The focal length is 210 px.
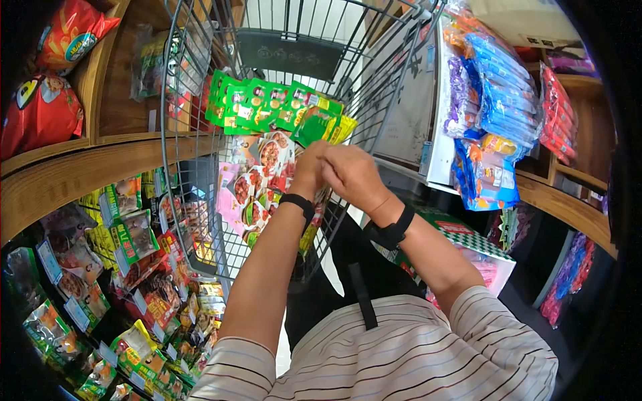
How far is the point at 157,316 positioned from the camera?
0.527 m

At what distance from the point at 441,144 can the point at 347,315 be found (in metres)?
0.461

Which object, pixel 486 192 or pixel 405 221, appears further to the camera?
pixel 486 192

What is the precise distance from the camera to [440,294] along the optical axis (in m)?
0.269

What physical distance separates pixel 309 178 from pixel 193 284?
1185 millimetres

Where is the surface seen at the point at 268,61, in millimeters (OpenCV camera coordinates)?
(-107, -364, 452)

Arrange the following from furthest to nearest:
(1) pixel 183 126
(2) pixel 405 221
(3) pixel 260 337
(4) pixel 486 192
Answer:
(1) pixel 183 126, (4) pixel 486 192, (2) pixel 405 221, (3) pixel 260 337

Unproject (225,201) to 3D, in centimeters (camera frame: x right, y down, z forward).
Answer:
(-27.2, 1.0, 63.2)

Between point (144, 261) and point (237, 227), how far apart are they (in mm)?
414

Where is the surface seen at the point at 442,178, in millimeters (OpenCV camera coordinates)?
(350, -54, 458)

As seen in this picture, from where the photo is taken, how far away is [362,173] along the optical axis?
30.6 cm

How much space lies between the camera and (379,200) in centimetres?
32.2

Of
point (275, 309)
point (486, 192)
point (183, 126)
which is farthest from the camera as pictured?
point (183, 126)

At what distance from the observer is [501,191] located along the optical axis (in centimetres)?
40.1

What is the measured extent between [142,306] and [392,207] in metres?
0.725

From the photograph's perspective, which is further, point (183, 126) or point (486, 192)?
point (183, 126)

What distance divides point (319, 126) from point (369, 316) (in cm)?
48.6

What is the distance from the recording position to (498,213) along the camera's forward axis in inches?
24.31

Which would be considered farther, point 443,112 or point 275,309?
point 443,112

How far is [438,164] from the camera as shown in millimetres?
445

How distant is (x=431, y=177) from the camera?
43.1 cm

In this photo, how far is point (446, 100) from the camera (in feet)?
1.254

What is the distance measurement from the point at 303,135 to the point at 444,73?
1.435 feet
